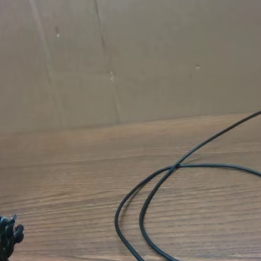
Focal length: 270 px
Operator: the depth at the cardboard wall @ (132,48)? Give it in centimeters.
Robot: 59.3
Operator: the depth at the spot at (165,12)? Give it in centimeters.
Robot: 54.9
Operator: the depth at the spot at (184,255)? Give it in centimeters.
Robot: 29.7
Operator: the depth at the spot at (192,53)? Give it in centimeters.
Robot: 57.2
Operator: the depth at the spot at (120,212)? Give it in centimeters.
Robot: 38.0
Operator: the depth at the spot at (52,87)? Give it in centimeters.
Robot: 66.6
